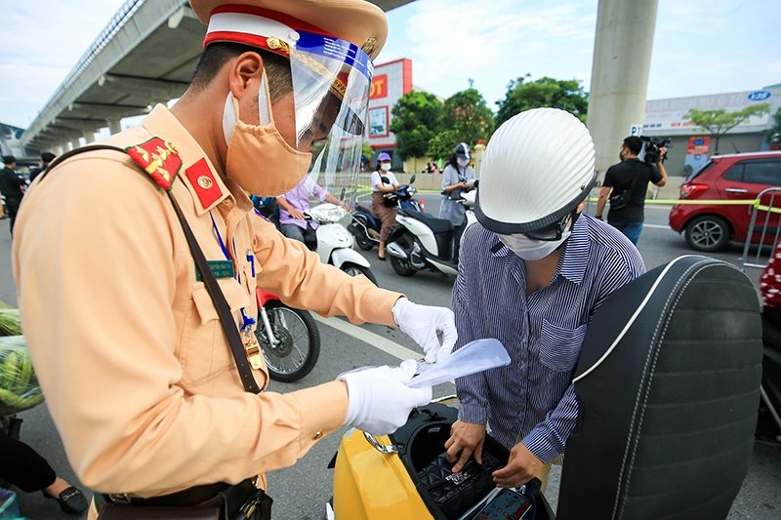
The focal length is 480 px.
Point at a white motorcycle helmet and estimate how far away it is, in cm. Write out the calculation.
Pixel: (535, 172)
Opposite edges: (492, 230), (576, 117)
Size in pixels = √((576 - 492)² + (230 - 117)²) = 141 px
Real size ≈ 25.9 cm
Distance from the camera = focal length × real size / size in pixels = 480 × 25.9 / 141 = 88.2 cm
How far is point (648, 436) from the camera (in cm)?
61.9
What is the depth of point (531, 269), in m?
1.111
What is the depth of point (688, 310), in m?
0.629
